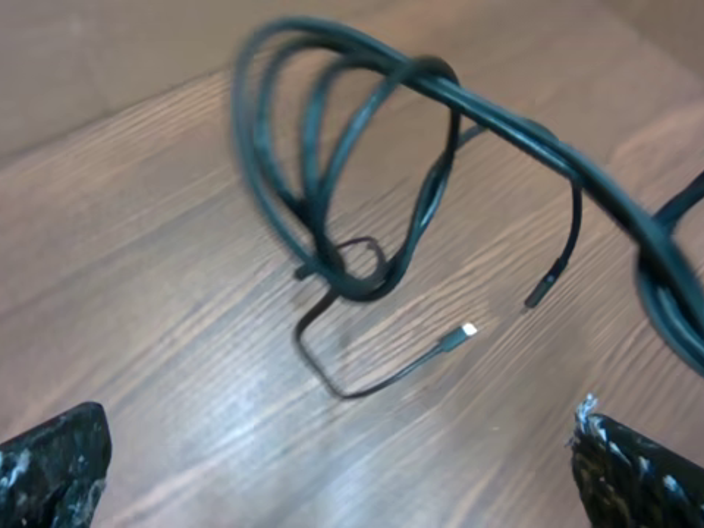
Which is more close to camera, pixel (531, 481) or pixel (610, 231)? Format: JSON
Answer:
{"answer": "pixel (531, 481)"}
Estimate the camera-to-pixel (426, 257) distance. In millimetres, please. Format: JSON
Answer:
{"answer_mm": 507}
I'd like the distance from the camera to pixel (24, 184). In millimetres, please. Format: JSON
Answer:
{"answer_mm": 483}
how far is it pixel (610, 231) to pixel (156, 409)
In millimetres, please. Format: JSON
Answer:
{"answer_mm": 519}
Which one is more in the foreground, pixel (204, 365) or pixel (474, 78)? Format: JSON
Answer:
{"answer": "pixel (204, 365)"}
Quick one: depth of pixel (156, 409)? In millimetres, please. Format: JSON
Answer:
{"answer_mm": 405}
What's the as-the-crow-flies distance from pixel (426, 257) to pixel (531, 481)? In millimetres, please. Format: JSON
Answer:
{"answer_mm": 232}
